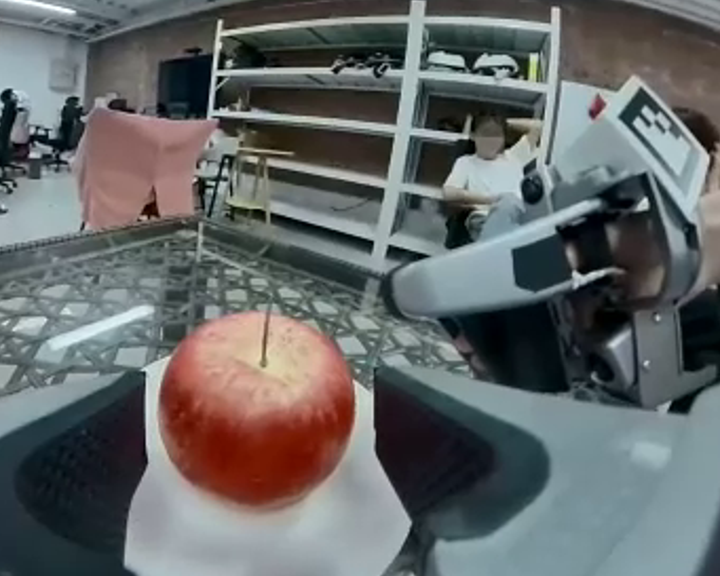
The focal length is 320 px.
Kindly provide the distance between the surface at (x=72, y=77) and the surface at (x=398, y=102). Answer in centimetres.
It's about 615.5 centimetres.

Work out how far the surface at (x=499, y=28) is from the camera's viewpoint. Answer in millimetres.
The depth is 1840 millimetres.

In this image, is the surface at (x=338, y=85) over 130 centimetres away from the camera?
Yep.

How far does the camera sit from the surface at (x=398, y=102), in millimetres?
Roughly 2744 millimetres from the viewpoint.

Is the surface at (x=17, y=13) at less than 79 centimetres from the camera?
Nope.

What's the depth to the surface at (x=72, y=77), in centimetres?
Somewhere near 351.5 centimetres.

